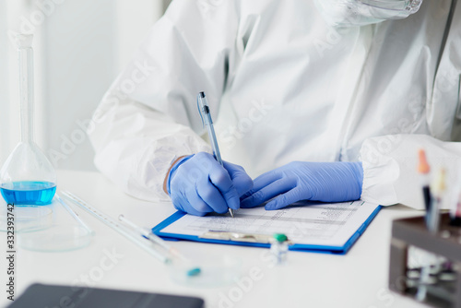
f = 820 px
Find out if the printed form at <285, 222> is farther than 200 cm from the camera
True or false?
false
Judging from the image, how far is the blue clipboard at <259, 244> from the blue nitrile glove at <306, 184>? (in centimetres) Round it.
18
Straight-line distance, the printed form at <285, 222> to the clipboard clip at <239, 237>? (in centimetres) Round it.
8
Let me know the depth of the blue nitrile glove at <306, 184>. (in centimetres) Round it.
108
